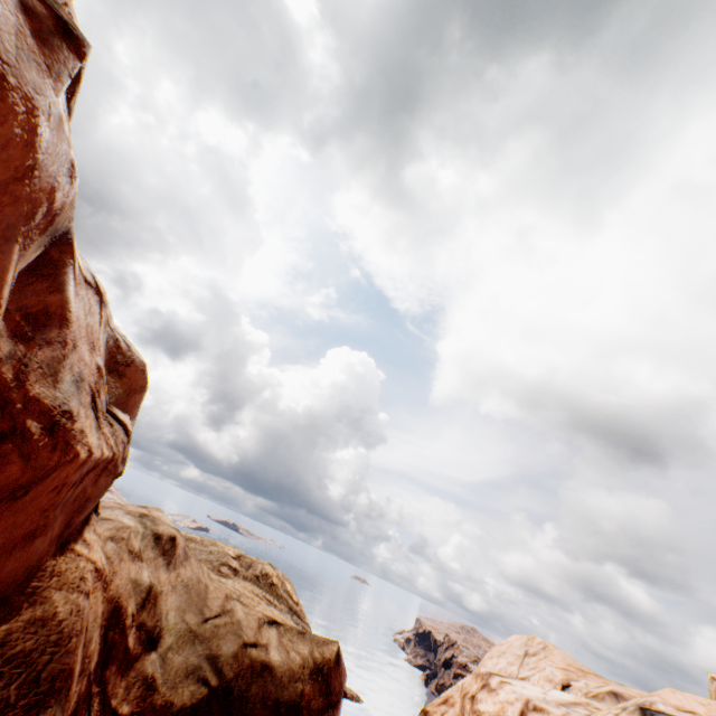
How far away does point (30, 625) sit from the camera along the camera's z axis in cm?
401

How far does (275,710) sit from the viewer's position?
664 cm

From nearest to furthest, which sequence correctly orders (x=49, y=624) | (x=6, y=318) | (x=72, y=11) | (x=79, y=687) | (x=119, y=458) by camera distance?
(x=6, y=318), (x=49, y=624), (x=79, y=687), (x=119, y=458), (x=72, y=11)

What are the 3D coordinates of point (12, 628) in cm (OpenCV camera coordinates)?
(-376, 294, 390)

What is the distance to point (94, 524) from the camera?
6301 mm

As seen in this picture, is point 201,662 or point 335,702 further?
point 335,702

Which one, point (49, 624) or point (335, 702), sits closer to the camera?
point (49, 624)

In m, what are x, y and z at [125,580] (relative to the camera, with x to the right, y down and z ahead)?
(-4.21, 4.03, 6.50)

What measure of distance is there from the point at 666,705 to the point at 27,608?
26.4 meters

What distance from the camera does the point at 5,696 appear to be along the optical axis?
11.3ft

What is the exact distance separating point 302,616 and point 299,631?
11.9 feet

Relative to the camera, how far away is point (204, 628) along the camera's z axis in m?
7.57

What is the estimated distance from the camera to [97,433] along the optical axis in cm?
550

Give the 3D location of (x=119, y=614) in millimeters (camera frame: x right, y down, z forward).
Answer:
(-3941, 4236, 5906)

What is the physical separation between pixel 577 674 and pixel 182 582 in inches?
2334

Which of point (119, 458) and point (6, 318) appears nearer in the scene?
point (6, 318)

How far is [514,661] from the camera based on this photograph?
55.5 meters

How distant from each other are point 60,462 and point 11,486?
741mm

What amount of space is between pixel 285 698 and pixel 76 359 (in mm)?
7278

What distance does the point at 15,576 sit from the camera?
414 cm

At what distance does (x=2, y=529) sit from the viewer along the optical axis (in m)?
3.84

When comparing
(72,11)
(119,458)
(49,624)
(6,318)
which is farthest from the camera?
(72,11)

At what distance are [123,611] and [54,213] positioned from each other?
20.5 feet
